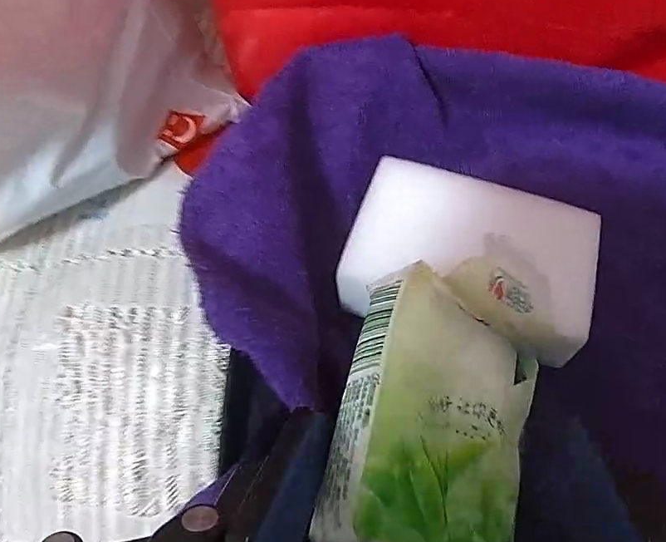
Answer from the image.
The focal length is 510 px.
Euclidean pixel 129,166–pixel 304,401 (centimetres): 13.3
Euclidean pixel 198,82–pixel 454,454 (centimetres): 20.6
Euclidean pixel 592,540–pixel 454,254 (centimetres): 9.4
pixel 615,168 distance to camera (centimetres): 20.2
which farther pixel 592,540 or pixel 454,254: pixel 454,254
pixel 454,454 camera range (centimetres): 11.3
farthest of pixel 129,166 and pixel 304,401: pixel 129,166
